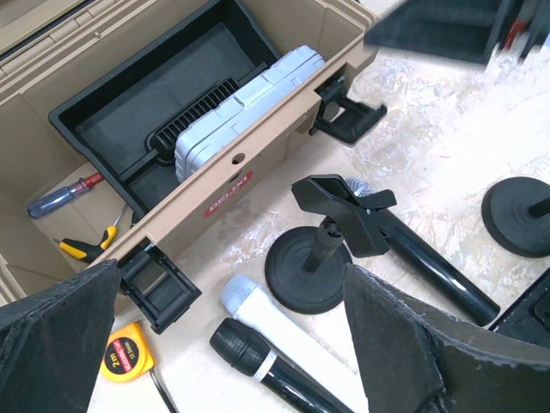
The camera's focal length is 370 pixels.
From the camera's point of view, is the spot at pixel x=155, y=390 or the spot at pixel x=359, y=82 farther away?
spot at pixel x=359, y=82
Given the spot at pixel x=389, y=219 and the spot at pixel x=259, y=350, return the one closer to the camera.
spot at pixel x=259, y=350
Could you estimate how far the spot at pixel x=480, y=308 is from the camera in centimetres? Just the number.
42.8
